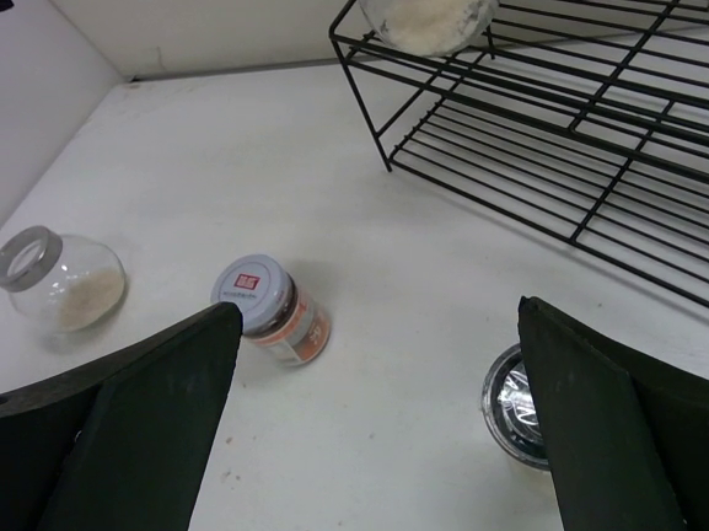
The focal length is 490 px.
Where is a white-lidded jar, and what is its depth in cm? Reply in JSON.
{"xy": [285, 322], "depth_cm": 37.6}
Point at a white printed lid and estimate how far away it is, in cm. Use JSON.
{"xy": [252, 283], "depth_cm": 37.1}
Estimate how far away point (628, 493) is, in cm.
8.0
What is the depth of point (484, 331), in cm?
39.5
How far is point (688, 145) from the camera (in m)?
0.431
